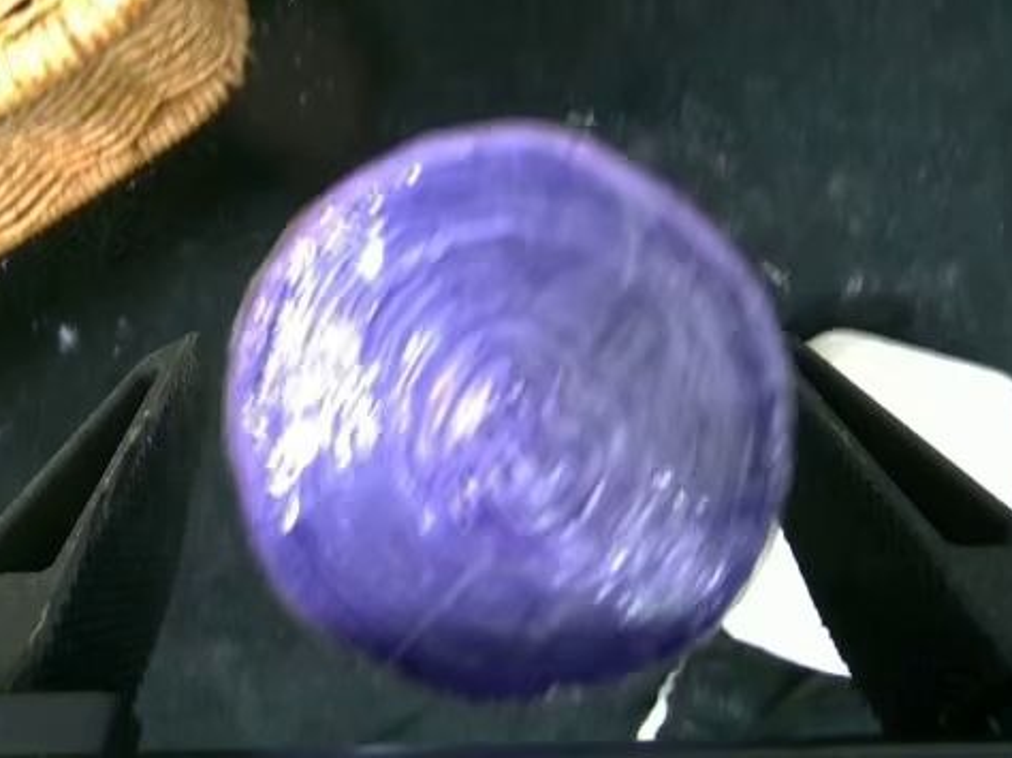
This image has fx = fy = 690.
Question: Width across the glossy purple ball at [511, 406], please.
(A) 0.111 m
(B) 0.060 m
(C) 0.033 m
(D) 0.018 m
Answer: (B) 0.060 m

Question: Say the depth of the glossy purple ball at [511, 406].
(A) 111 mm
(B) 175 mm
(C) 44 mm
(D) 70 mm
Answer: (D) 70 mm

